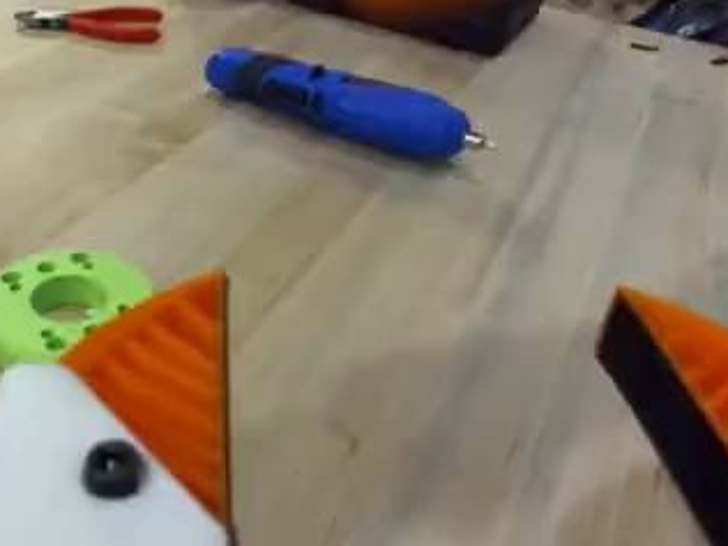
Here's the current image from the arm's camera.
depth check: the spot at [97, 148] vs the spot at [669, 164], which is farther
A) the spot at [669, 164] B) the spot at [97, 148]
A)
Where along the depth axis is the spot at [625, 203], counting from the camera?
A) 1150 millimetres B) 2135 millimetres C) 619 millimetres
C)
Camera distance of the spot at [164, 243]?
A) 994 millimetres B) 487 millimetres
B)
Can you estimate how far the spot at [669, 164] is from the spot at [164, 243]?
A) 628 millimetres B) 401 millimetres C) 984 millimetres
B)
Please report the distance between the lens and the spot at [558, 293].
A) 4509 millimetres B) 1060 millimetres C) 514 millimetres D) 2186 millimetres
C)
